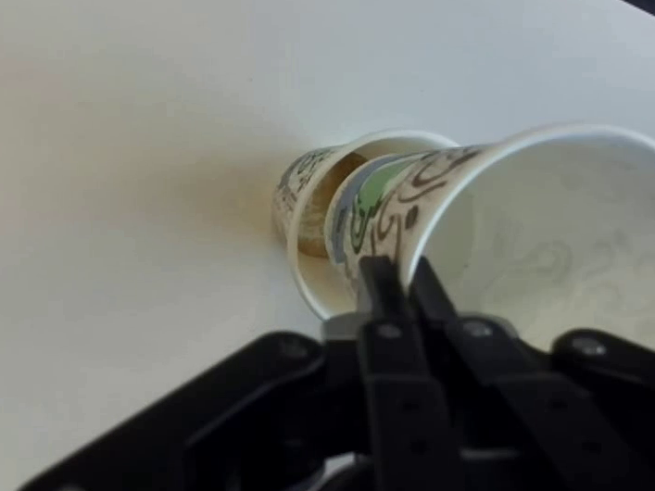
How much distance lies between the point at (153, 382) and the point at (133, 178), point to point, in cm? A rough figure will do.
about 11 cm
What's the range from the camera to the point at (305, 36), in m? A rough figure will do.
about 0.35 m
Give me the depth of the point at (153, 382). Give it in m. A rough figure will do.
about 0.37 m
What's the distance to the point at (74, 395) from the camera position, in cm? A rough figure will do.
about 36 cm
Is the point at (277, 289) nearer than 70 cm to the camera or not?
yes
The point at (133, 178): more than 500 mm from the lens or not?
no
